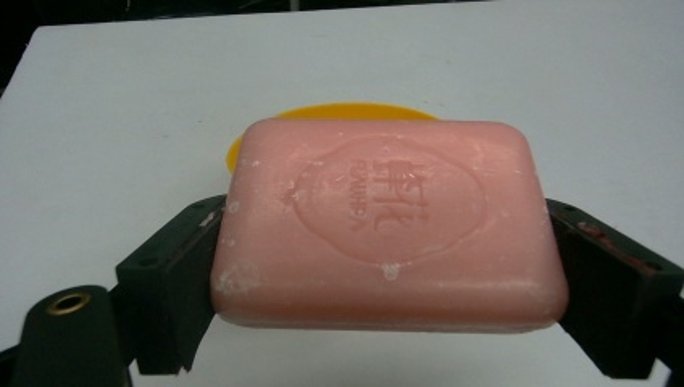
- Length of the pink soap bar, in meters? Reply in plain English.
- The longest measurement of the pink soap bar is around 0.072 metres.
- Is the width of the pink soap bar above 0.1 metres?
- no
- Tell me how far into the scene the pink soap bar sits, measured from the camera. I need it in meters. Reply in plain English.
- The picture puts the pink soap bar at a depth of 0.074 metres.
